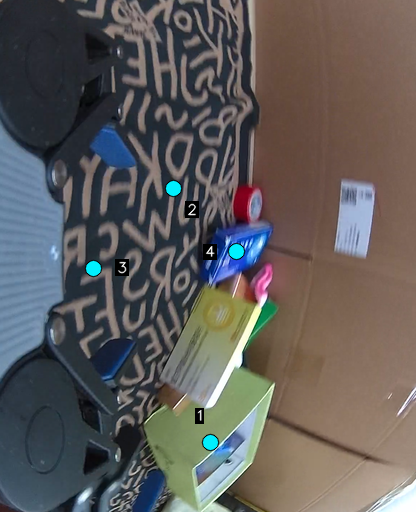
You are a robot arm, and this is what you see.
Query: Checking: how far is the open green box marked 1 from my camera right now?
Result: 250 millimetres.
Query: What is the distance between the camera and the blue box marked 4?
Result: 281 millimetres.
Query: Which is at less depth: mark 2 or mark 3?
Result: Mark 3.
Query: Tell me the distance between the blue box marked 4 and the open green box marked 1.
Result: 218 millimetres.
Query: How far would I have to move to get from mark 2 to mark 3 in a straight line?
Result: 96 millimetres.
